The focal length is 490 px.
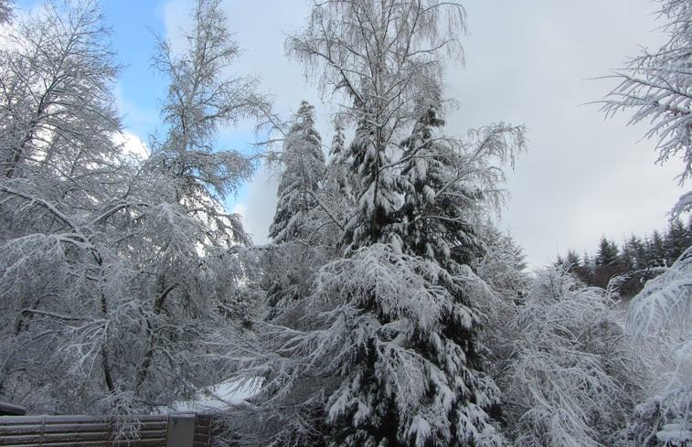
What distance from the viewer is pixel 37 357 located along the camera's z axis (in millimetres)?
8656

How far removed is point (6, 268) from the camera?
710 centimetres

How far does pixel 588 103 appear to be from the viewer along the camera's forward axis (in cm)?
428

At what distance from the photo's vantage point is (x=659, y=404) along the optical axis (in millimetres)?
6520

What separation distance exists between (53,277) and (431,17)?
342 inches

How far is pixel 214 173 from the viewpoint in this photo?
1078 centimetres

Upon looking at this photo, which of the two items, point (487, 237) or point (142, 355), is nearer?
point (142, 355)

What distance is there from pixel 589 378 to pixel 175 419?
7.96 metres

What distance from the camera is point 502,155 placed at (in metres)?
8.44

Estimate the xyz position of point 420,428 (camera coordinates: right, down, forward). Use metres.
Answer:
(1.05, 2.91, 6.96)

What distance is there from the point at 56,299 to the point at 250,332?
368cm

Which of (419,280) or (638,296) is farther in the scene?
(419,280)

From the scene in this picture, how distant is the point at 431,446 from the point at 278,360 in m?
2.92

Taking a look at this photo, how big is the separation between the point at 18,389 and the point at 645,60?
14.5 m

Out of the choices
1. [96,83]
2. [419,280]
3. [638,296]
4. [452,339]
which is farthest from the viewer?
[96,83]

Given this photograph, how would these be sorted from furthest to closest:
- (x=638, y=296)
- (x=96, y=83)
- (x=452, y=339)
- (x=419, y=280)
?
(x=96, y=83) → (x=452, y=339) → (x=419, y=280) → (x=638, y=296)

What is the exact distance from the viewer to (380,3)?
33.4 ft

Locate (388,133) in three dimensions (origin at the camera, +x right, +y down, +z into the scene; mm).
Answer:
(812, -1693, 9242)

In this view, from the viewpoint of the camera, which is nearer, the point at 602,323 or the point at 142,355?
the point at 142,355

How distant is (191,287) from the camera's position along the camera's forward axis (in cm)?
941

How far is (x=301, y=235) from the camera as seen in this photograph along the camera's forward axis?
38.3 feet

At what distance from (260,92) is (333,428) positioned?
7217 millimetres

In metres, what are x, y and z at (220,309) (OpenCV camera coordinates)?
(-3.41, 2.34, 13.32)
